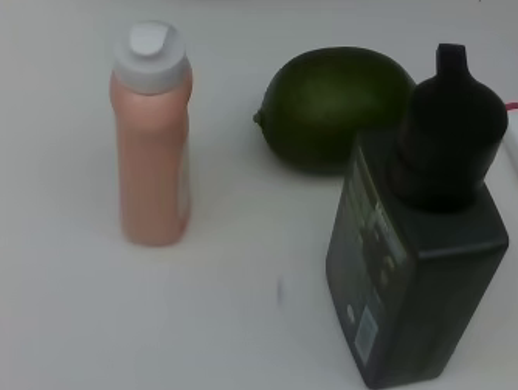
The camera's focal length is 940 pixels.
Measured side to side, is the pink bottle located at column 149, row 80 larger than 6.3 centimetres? nope
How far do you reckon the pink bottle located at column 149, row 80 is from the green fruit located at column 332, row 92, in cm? Somewhere around 11.3 centimetres.
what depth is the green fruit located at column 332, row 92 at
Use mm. Looks like 431 millimetres.
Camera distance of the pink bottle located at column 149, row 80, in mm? About 353 millimetres from the camera.
